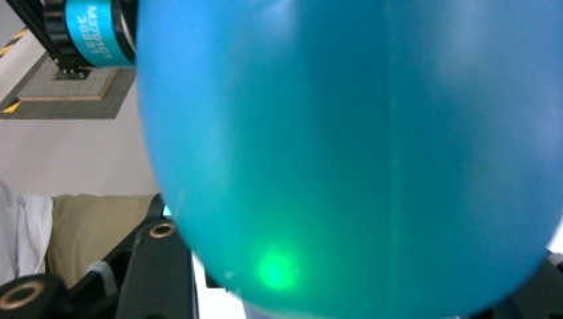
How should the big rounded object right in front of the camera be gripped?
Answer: Gently, around its sides
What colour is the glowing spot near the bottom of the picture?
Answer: Bright green
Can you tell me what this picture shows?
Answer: A large, smooth, rounded blue object fills most of the view, with black gripper parts at the lower edges, and a pale floor, a grey mat and part of a person in tan clothing behind it.
Length of the straight line joining pixel (39, 221) and the spot @ (345, 148)?
Answer: approx. 0.479 m
How far away does the spot @ (345, 148) sit from the point where this was shot?
Answer: approx. 0.051 m
